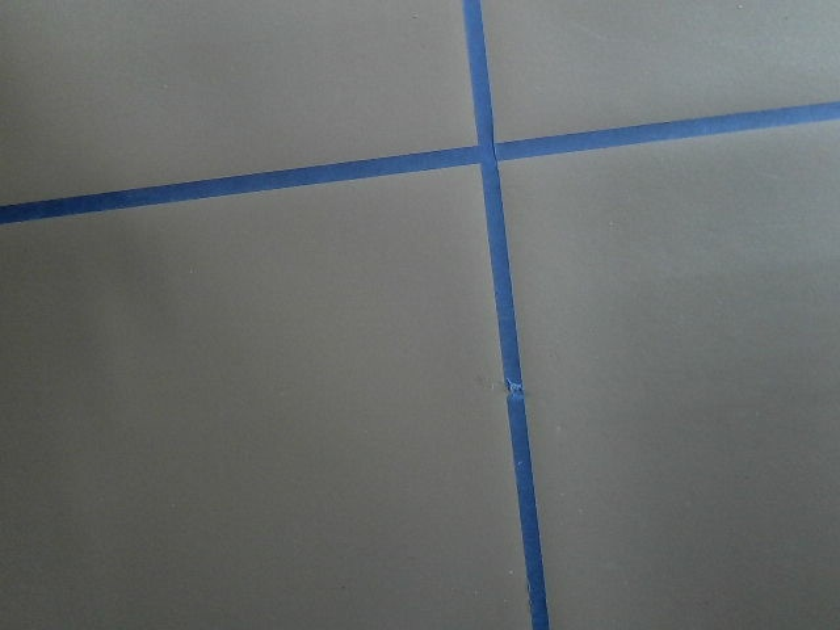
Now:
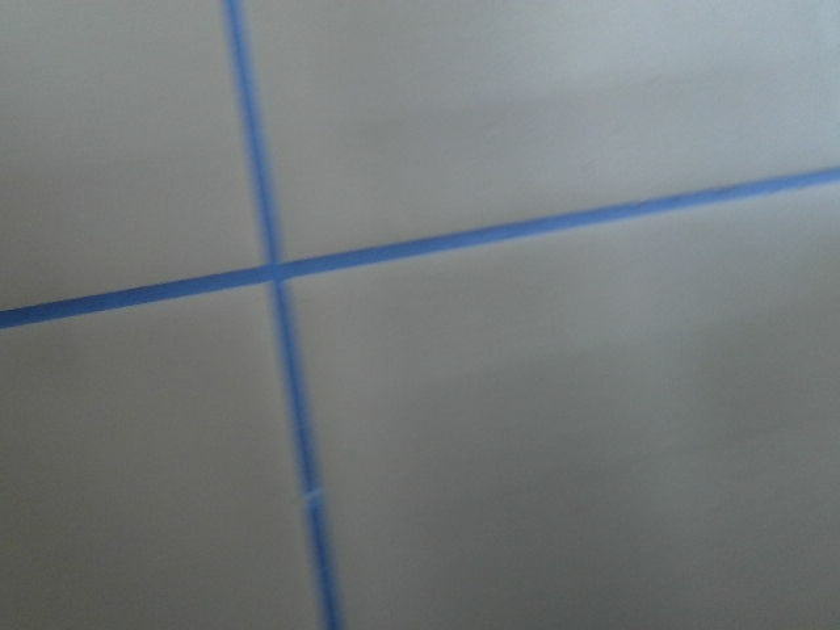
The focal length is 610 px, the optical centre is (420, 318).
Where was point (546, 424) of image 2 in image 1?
[770, 332]
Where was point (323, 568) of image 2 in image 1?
[521, 461]
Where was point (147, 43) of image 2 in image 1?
out of view
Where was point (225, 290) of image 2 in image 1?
[434, 171]
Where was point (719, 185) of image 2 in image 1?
out of view
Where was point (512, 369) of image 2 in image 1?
[737, 269]
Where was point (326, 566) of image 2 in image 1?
[523, 459]
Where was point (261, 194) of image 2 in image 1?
[476, 68]
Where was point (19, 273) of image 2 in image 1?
[234, 147]
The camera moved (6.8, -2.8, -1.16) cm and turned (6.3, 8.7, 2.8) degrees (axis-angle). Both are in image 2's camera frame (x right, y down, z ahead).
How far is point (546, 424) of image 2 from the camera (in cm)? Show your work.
Same point in image 1: (770, 332)
Lens distortion: small
With the camera's turn undone = (770, 332) rotated by (-6.3, -8.7, -2.8) degrees = (660, 382)
Parallax in x = 660 - 546 = 114 px
Pixels from centre = 660 - 420 = 240 px
Depth = (focal length * move right - pixels from centre * move ahead) / parallax = (610 * 6.8 - 240 * (-1.16)) / 114 = (4148 - (-278.4)) / 114 = 4426.4 / 114 = 38.8 cm
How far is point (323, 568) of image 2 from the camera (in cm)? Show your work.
Same point in image 1: (521, 461)
Lens distortion: small
With the camera's turn undone = (521, 461) rotated by (-6.3, -8.7, -2.8) degrees = (438, 528)
Parallax in x = 438 - 323 = 115 px
Pixels from centre = 438 - 420 = 18 px
Depth = (focal length * move right - pixels from centre * move ahead) / parallax = (610 * 6.8 - 18 * (-1.16)) / 115 = (4148 - (-20.88)) / 115 = 4168.88 / 115 = 36.3 cm
